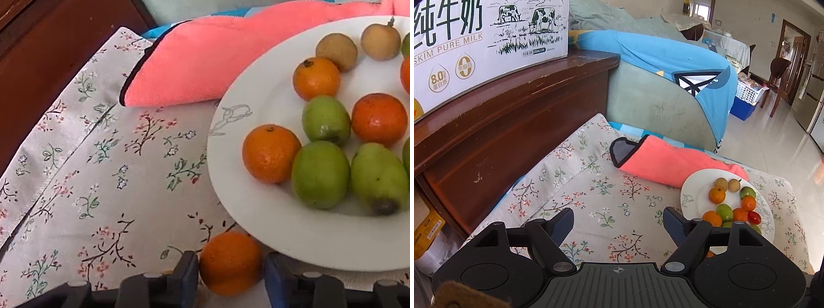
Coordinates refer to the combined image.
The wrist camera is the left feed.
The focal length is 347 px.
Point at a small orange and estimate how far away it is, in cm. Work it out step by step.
Location: (230, 261)
Edge pixels: (232, 231), (232, 296)
Apparent size = 296 - 231 = 65 px
Actual size ~ 2.8 cm
Depth = focal length * actual size / apparent size = 347 * 2.8 / 65 = 14.9 cm
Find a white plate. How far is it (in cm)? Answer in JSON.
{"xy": [331, 253], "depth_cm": 14.8}
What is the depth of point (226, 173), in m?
0.203
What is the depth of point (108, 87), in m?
0.377
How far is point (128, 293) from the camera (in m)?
0.082
